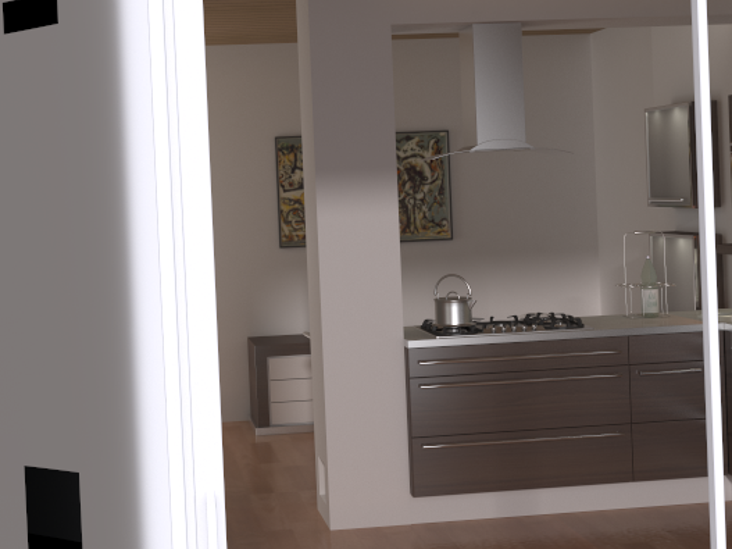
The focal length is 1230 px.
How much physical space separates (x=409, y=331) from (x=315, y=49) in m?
1.52

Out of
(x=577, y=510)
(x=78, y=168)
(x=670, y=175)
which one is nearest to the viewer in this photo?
(x=78, y=168)

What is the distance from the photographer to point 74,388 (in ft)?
7.78

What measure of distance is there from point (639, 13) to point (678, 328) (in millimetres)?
1565

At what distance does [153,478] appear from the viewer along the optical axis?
2.41 meters

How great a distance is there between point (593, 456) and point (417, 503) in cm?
89

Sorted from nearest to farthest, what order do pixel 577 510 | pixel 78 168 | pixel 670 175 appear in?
pixel 78 168, pixel 577 510, pixel 670 175

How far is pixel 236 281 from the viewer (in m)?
8.81

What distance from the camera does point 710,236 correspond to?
2.63 m

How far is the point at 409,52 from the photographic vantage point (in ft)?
29.4

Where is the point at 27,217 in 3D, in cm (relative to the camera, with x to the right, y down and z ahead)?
(-65, -11, 233)

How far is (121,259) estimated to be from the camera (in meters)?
2.37

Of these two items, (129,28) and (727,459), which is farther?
(727,459)

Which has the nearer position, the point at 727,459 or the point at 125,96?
the point at 125,96

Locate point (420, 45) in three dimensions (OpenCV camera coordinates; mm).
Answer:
(392, -1669, 8963)

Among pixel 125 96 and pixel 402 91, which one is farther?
pixel 402 91

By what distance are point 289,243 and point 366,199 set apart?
2944mm

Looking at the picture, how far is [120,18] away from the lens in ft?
7.68

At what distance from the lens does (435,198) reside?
904 cm

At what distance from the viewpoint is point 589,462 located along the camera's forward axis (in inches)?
243

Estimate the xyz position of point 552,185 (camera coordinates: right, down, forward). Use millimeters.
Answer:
(1364, -660, 9220)

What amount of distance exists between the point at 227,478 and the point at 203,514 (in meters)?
4.75

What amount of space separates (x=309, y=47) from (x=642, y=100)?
3269mm
